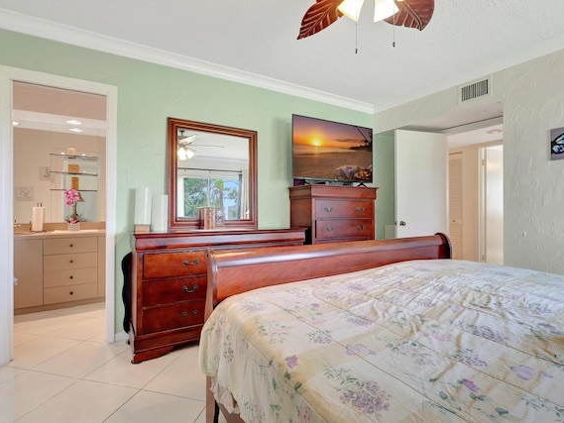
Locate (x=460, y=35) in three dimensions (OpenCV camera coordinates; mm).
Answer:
(1367, -1354, 2326)

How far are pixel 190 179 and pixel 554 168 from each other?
305 cm

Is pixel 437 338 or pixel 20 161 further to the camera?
pixel 20 161

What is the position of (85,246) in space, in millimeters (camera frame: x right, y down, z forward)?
(-2250, 396, 3377)

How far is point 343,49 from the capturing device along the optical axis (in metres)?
2.52

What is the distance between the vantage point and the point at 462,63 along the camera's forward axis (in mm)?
2789

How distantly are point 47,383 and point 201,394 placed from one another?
1.00m

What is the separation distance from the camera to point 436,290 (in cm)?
134

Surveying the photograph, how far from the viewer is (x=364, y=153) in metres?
3.52

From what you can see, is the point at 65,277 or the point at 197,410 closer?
the point at 197,410

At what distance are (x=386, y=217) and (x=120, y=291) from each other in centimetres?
325

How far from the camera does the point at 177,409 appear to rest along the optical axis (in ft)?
5.35

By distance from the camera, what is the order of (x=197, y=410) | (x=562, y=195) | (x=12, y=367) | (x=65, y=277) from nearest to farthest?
1. (x=197, y=410)
2. (x=12, y=367)
3. (x=562, y=195)
4. (x=65, y=277)

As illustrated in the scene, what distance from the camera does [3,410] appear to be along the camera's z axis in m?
1.60

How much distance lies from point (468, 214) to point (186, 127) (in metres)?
5.01

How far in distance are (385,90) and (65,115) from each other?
12.4 ft

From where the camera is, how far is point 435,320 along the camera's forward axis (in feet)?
3.30

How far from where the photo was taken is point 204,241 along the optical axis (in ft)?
7.55

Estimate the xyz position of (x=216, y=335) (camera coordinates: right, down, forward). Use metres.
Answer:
(-0.25, 0.48, 1.15)

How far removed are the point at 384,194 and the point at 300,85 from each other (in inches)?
72.3

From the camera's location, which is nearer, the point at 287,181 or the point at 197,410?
the point at 197,410

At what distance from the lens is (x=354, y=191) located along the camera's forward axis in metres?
3.26

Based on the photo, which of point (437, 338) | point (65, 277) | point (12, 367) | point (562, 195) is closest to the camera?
point (437, 338)
